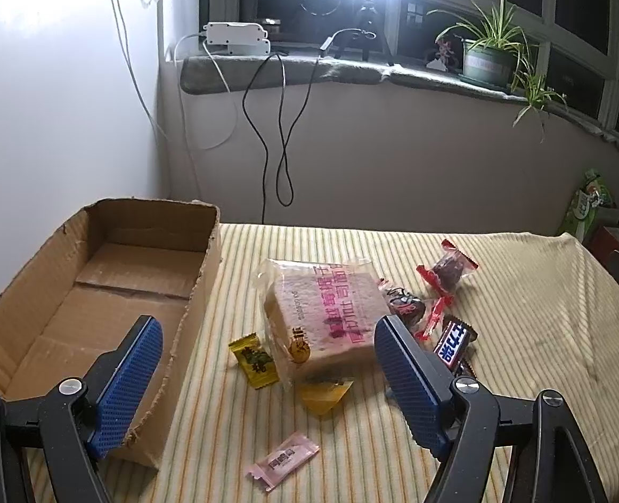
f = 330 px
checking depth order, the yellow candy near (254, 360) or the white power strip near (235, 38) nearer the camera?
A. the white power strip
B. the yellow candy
B. the yellow candy
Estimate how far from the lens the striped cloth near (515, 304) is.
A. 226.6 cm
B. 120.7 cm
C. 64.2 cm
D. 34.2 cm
D. 34.2 cm
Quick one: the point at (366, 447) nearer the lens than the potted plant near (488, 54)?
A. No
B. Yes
B. Yes
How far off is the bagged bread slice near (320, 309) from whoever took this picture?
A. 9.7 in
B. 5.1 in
A. 9.7 in
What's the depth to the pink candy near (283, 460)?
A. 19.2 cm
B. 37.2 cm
A. 19.2 cm
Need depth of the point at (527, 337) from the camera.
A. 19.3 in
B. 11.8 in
B. 11.8 in
